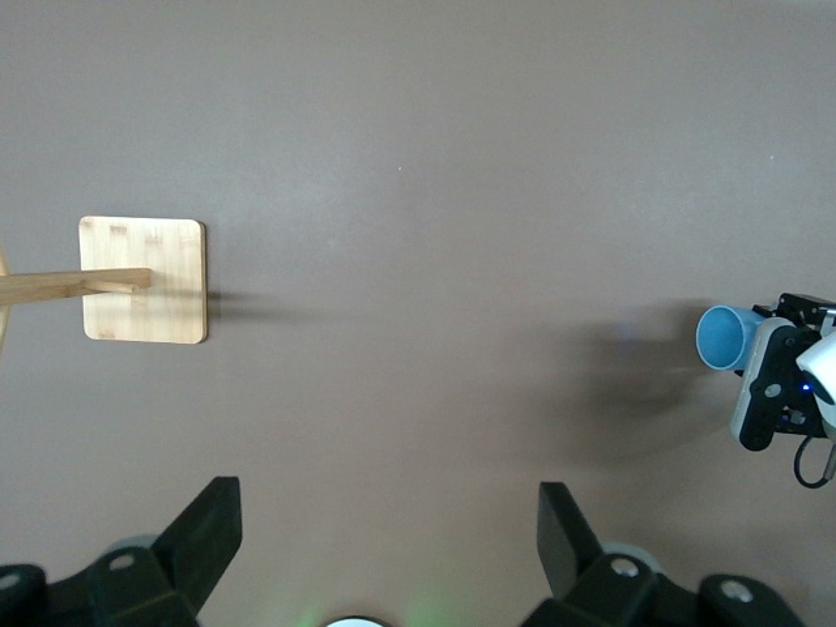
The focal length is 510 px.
Prompt: how far ahead of the gripper tips is the light-blue cup at <726, 329> along its axis
Options: 32.6cm | 20.5cm | 51.7cm
Response: 32.6cm

Prompt: I need to point straight at the light-blue cup at <726, 329>. How much left/right, how much up/down?
Options: 30.4cm left / 2.4cm down | 30.4cm right / 2.4cm down | 30.4cm right / 2.4cm up | 30.4cm left / 2.4cm up
Response: 30.4cm right / 2.4cm up

